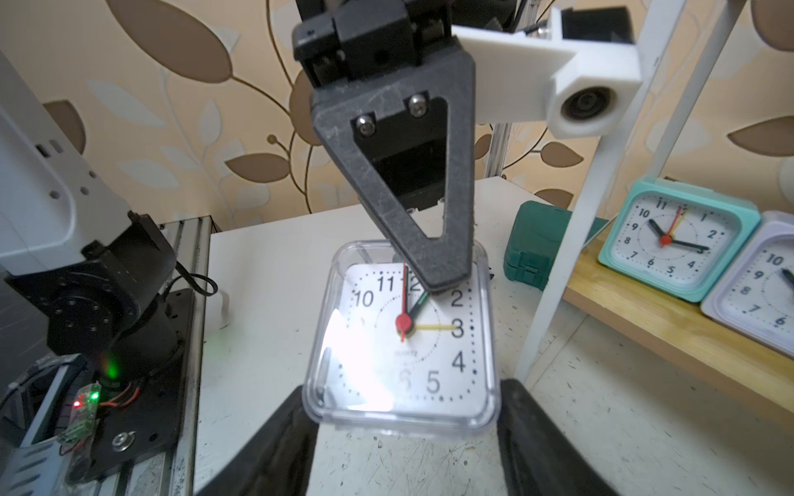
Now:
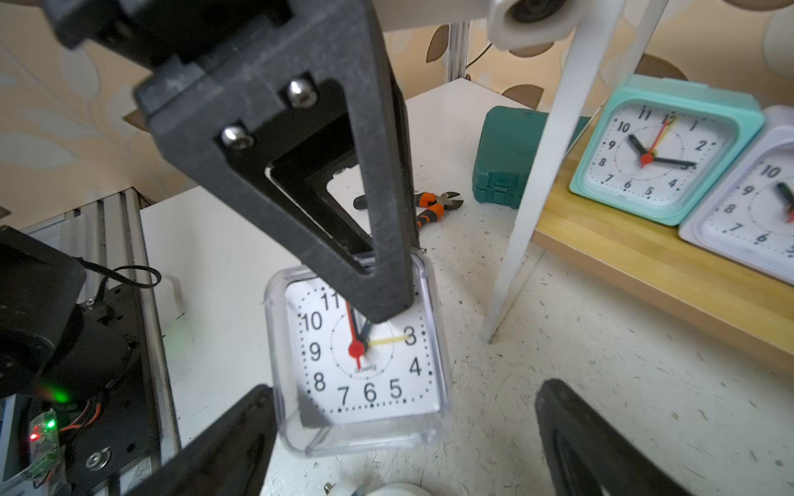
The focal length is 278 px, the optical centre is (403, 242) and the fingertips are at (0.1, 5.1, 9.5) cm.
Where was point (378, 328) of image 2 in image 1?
[426, 314]
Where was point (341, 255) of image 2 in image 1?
[414, 222]
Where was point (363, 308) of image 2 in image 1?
[422, 268]
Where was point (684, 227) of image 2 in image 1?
[705, 303]
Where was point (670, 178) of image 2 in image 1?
[688, 259]
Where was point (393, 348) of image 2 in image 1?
[437, 337]
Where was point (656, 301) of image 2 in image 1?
[689, 366]
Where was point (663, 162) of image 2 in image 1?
[680, 244]
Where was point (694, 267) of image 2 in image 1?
[721, 341]
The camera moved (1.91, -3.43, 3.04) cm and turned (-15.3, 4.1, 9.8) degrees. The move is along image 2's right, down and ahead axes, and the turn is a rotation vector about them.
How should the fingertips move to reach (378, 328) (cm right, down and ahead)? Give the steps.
Match in image 1: (426, 314)
Lens distortion: small
Without the rotation = (426, 314) rotated by (15.3, -4.1, -9.8) degrees = (411, 235)
Disparity in y = 235 − 328 = -93 px
Pixels from centre = 235 − 242 = -7 px
Depth = (focal length × move down − pixels from centre × move ahead) ÷ disparity = (278 × (-3.43) − (-7) × 3.04) ÷ (-93) = (-953.54 − (-21.28)) ÷ (-93) = -932.26 ÷ (-93) = 10.0 cm
Right of the camera ≈ -0.9 cm
Down from the camera ≈ 2.9 cm
Offset = (right, down, depth) − fingertips = (-0.9, 2.9, 10.0) − (0.1, 5.1, 9.5) = (-1.0, -2.2, 0.5) cm
Is that point where the fingertips would close? maybe
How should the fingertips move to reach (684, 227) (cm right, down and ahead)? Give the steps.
Match in image 1: (705, 303)
Lens distortion: small, but non-square pixels can throw off triangulation
Depth ≈ 14.7 cm
Right of the camera = (x − centre x) × depth ÷ focal length = (684 − 403) × 14.7 ÷ 278 = 14.9 cm
Down from the camera = (y − centre y) × depth ÷ focal length = (227 − 242) × 14.7 ÷ 278 = -0.8 cm
Offset = (right, down, depth) − fingertips = (14.9, -0.8, 14.7) − (0.1, 5.1, 9.5) = (14.8, -5.9, 5.2) cm
Is that point where the fingertips would close? no
